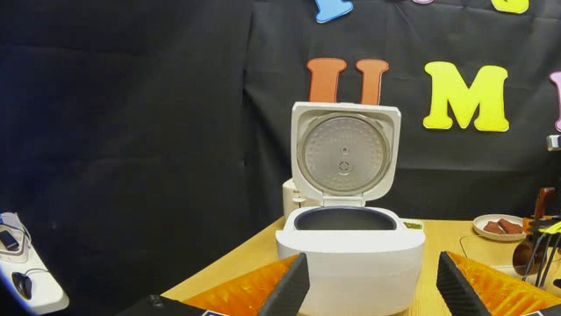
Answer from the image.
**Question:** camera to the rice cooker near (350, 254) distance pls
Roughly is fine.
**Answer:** Roughly 33 centimetres

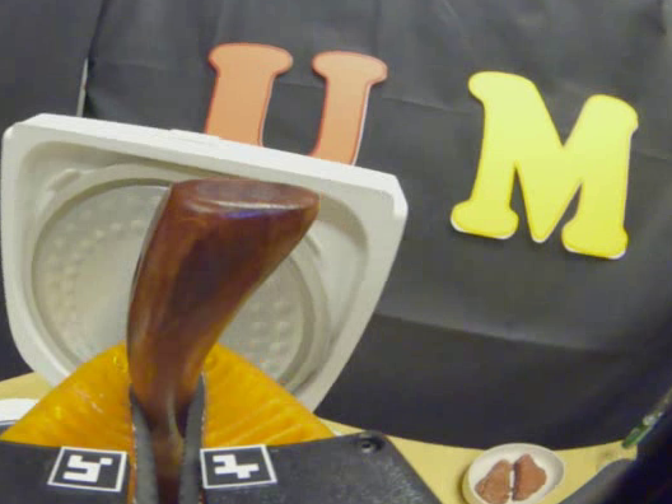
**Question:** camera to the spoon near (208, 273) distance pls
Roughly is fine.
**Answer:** Roughly 8 centimetres

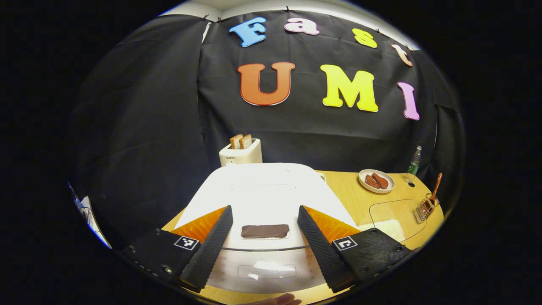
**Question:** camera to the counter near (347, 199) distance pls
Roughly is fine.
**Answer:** Roughly 39 centimetres

